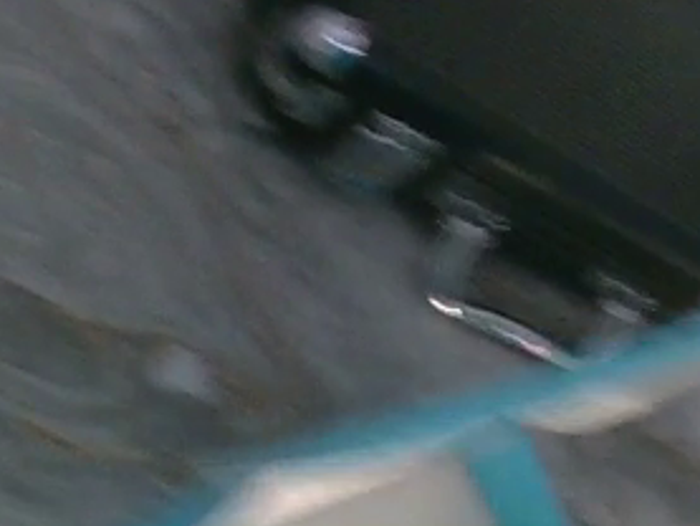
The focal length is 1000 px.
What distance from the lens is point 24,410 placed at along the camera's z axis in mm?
283

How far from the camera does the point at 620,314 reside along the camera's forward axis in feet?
1.464

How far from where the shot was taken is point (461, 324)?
0.407 m

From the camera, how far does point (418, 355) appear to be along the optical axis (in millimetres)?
387

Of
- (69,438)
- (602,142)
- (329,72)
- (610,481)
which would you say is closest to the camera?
(69,438)

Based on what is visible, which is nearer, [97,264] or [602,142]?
[97,264]

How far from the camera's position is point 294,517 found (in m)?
0.326

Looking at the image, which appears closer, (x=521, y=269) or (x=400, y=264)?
(x=400, y=264)

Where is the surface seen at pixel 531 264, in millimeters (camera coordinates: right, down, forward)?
(79, 1, 438)

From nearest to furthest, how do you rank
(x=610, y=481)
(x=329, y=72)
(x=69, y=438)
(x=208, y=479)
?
(x=69, y=438), (x=208, y=479), (x=329, y=72), (x=610, y=481)

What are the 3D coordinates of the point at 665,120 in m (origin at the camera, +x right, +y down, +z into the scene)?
(0.135, -0.060, 0.432)

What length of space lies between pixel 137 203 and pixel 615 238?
19.8 centimetres

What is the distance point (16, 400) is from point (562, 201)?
22.1 cm

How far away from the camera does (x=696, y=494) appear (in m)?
0.467

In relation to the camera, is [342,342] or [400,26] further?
[342,342]

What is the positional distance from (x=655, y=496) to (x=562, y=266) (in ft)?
0.379

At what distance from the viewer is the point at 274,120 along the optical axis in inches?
14.68

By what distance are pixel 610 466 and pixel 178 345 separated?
215 mm

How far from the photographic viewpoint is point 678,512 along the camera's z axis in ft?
1.491

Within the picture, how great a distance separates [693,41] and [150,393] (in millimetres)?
309

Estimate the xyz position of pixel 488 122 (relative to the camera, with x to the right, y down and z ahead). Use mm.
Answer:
(50, -50, 363)

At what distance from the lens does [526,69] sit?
0.381 meters

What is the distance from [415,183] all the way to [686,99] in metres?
0.142
